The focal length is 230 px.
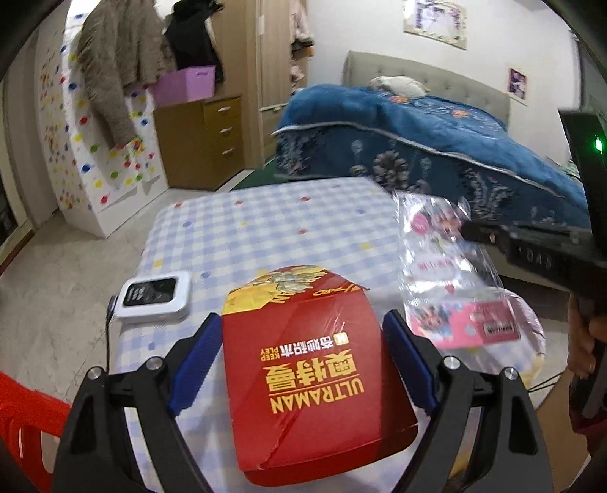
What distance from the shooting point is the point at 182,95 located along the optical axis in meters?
0.98

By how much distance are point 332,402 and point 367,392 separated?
16mm

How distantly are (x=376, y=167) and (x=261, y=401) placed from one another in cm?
59.5

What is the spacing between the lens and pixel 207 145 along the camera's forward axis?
116.4 cm

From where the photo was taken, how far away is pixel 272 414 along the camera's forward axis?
8.2cm

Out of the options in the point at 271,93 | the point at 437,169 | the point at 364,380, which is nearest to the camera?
the point at 364,380

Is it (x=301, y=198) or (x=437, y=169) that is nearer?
(x=301, y=198)

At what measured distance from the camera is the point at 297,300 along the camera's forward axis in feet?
0.41

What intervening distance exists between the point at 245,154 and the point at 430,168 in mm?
1381

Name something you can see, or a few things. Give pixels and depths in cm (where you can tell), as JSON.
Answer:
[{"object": "red stool", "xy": [23, 410]}, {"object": "checked table", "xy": [266, 228], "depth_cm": 32.8}, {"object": "clear plastic packet", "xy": [436, 266]}, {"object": "blue blanket", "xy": [417, 133], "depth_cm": 45.5}]

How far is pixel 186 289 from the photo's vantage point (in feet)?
0.71

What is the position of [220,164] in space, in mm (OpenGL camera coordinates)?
(-523, 582, -1332)

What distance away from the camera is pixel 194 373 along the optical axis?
7.7cm

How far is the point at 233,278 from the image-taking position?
254 mm

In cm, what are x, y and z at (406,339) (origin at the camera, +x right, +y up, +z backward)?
(4.4, -3.5, -8.8)

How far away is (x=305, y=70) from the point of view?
1885mm

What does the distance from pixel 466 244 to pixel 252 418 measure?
0.651 feet

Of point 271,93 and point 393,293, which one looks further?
point 271,93
